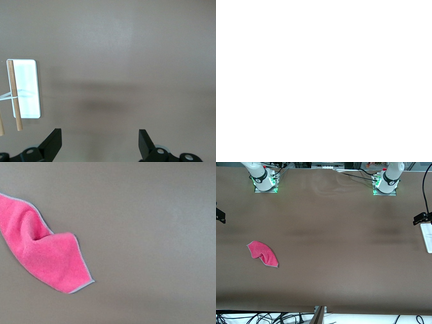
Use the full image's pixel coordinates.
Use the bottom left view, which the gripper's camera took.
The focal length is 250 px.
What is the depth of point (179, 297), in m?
0.59
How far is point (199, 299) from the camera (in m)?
0.59
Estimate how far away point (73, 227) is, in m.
0.55
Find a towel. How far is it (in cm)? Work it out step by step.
Pixel: (39, 240)
Endpoints: (22, 264), (48, 228)
Size in the image = √((48 − 22)² + (264 − 228)²) = 44 px
True size ≈ 9.9 cm
Distance = focal length × true size ÷ size in the image = 250 × 9.9 ÷ 44 = 56.2 cm
